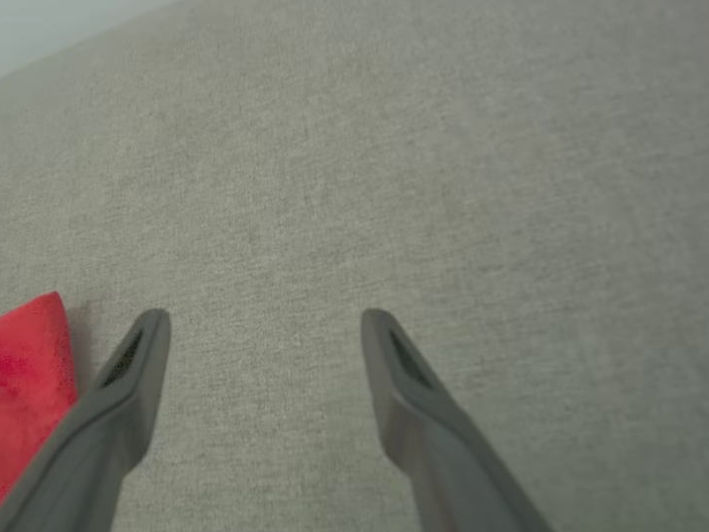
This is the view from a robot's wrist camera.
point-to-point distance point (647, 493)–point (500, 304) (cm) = 7.0
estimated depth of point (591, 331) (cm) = 17.4
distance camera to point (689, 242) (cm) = 18.3
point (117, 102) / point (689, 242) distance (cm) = 31.1
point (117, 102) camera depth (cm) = 30.4
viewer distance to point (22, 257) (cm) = 23.9
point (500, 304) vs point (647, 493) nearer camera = point (647, 493)
